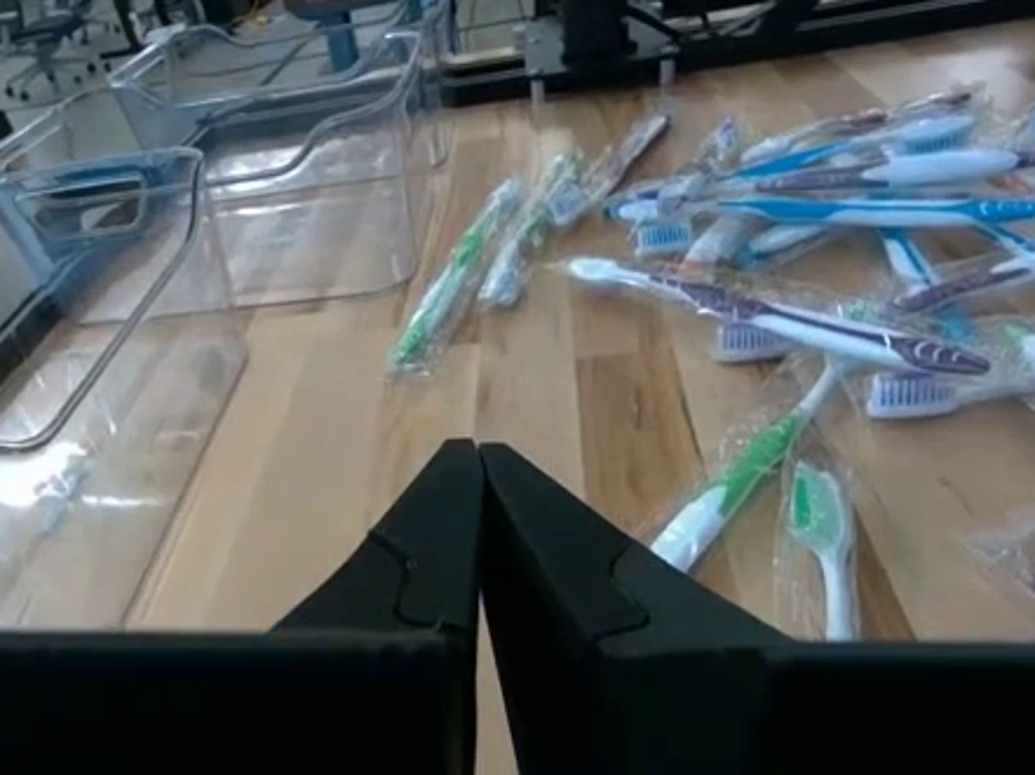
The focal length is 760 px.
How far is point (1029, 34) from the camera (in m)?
0.573
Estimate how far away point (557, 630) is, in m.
0.067
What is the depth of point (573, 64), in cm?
65.3
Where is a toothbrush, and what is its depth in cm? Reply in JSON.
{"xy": [864, 341], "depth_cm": 27.9}
